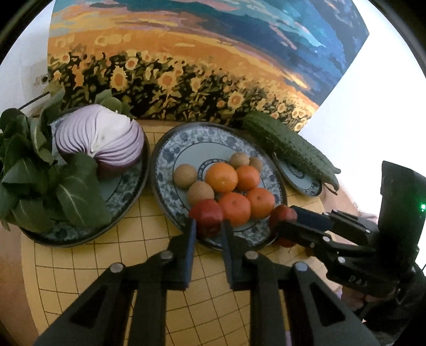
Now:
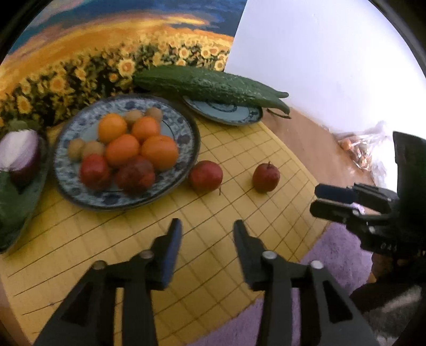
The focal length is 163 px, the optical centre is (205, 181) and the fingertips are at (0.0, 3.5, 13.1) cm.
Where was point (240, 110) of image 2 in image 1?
[306, 179]
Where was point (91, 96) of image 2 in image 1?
[193, 110]
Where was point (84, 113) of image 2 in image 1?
[187, 128]
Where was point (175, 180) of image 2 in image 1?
[268, 235]
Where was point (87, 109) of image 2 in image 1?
[191, 125]
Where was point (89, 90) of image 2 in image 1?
[194, 104]
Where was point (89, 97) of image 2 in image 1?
[190, 110]
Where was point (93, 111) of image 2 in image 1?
[196, 131]
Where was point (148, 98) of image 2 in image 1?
[248, 143]
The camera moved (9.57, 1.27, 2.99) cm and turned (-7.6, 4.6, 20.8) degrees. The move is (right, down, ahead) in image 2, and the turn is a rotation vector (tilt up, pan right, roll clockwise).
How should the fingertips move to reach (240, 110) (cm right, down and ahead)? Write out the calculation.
Match in image 1: (306, 179)
Lens distortion: too large to triangulate
Depth by eye ~ 25.6 cm
Right of the camera ~ 6.0 cm
Down from the camera ~ -12.1 cm
From the fingertips = (right, down, depth) - fingertips = (6.0, -12.1, 25.6) - (0.0, 3.5, 13.1) = (6.0, -15.6, 12.5) cm
If I closed now, would that point be between the fingertips? no
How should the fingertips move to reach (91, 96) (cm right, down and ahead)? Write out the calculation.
Match in image 1: (193, 110)
Lens distortion: too large to triangulate
Depth by eye ~ 17.8 cm
Right of the camera ~ -17.3 cm
Down from the camera ~ -13.0 cm
From the fingertips = (right, down, depth) - fingertips = (-17.3, -13.0, 17.8) - (0.0, 3.5, 13.1) = (-17.3, -16.5, 4.7) cm
If I closed now, would that point be between the fingertips? no
